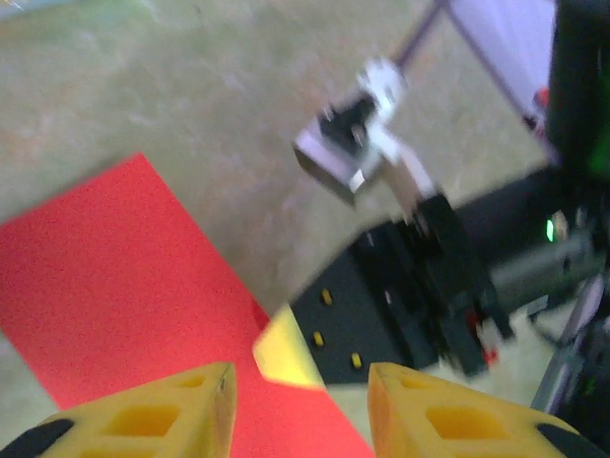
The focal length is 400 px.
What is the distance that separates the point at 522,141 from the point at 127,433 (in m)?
0.55

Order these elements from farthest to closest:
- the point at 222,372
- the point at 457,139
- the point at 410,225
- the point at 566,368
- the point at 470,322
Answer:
the point at 457,139, the point at 566,368, the point at 410,225, the point at 470,322, the point at 222,372

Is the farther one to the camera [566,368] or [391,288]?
[566,368]

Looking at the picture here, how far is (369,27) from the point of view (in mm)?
419

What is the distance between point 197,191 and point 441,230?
0.16 metres

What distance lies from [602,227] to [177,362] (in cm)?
20.2

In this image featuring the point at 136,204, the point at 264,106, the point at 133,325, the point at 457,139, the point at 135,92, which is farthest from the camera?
the point at 457,139

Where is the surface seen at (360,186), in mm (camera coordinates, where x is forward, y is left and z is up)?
(194, -27, 21)

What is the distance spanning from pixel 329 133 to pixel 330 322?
86 mm

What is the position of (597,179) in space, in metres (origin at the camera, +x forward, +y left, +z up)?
(0.158, -0.116, 0.020)

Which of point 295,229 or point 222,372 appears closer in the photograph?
point 222,372

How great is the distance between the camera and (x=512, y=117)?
51.0cm

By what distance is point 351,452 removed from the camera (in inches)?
9.18

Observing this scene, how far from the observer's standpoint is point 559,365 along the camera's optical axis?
0.36 meters

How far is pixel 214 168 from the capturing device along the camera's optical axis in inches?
10.23

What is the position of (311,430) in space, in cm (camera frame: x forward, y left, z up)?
(22.7, -0.3, -11.6)

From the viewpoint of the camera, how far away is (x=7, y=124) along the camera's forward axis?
0.675ft

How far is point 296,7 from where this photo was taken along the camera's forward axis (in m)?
0.37

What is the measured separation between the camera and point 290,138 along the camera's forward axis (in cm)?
30.3

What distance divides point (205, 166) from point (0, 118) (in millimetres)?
110

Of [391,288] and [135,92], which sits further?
[135,92]

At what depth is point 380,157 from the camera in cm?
18.7

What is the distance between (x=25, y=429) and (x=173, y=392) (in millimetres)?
142
